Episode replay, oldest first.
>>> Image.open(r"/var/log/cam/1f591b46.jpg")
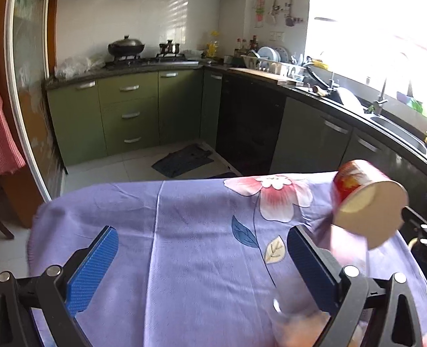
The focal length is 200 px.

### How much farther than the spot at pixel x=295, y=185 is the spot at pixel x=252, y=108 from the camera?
33.9 inches

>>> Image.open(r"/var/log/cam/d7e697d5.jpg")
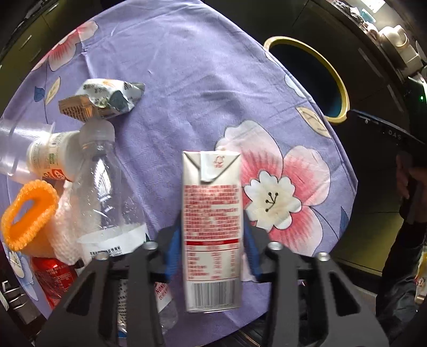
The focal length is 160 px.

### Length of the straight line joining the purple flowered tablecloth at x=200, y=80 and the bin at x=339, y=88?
13.9 inches

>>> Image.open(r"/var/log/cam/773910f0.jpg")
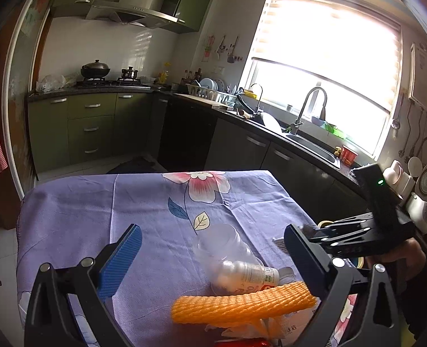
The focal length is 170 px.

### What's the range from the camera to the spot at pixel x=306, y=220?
15.8 inches

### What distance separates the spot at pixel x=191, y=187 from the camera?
14.7 inches

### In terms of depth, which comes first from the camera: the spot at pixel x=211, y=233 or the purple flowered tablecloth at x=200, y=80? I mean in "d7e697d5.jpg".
The spot at pixel x=211, y=233

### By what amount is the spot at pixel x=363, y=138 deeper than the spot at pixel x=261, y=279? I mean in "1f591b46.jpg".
17.2 inches

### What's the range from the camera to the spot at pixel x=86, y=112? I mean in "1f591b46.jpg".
48.8 inches

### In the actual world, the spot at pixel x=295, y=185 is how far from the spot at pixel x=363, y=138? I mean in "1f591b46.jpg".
23.1 inches

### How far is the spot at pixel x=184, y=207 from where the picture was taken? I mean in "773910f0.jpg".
13.2 inches

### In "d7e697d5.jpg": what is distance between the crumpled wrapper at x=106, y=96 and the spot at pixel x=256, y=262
5.5 inches

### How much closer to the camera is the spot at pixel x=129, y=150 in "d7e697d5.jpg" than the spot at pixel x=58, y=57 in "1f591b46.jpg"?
41.2 inches

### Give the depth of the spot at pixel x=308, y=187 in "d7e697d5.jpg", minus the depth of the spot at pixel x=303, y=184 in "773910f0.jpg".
-25.9 inches

